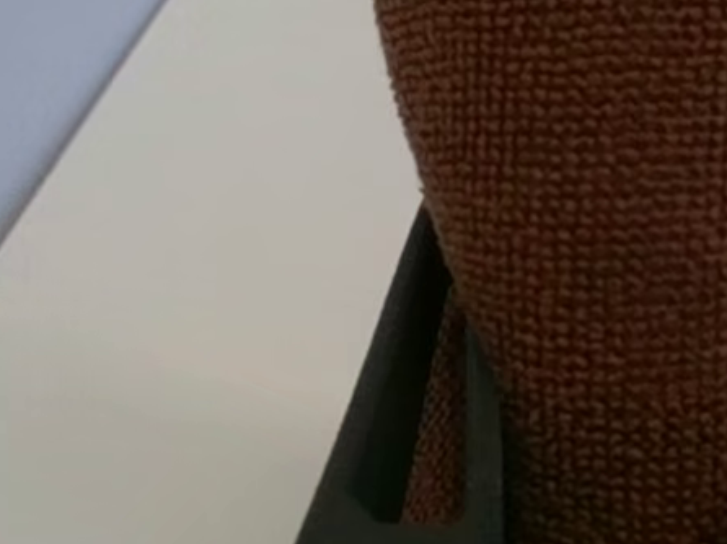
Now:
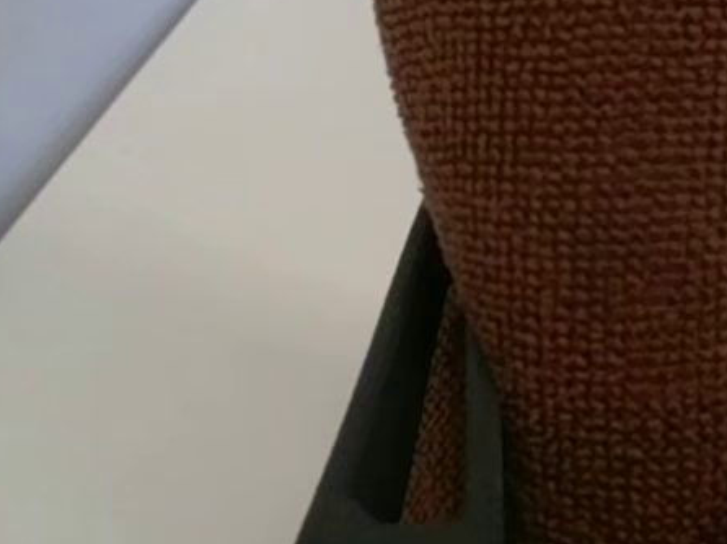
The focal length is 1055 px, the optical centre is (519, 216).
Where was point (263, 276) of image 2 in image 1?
[161, 382]
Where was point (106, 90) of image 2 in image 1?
[0, 219]
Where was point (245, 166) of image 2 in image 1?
[137, 282]
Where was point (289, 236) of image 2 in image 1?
[182, 344]
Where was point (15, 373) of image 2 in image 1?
out of view
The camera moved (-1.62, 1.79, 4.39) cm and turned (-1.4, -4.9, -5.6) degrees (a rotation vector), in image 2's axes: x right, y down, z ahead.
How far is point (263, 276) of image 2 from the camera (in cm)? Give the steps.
In image 1: (161, 382)
Lens distortion: small
Corrected for the turn = (161, 382) rotated by (1.4, 4.9, 5.6) degrees = (247, 322)
Shift in y = 322 − 276 = 46 px
Pixels from centre = 322 − 216 = 106 px
Depth = (focal length × move down − pixels from centre × move ahead) ÷ shift = (1055 × 1.79 − 106 × 4.39) ÷ 46 = (1888.45 − 465.34) ÷ 46 = 1423.11 ÷ 46 = 30.9 cm
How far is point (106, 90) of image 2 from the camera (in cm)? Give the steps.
In image 1: (0, 219)
Lens distortion: small
Corrected for the turn = (0, 219) rotated by (1.4, 4.9, 5.6) degrees = (111, 149)
Shift in y = 149 − 90 = 59 px
Pixels from centre = 149 − 216 = -67 px
Depth = (focal length × move down − pixels from centre × move ahead) ÷ shift = (1055 × 1.79 − (-67) × 4.39) ÷ 59 = (1888.45 − (-294.13)) ÷ 59 = 2182.58 ÷ 59 = 37.0 cm
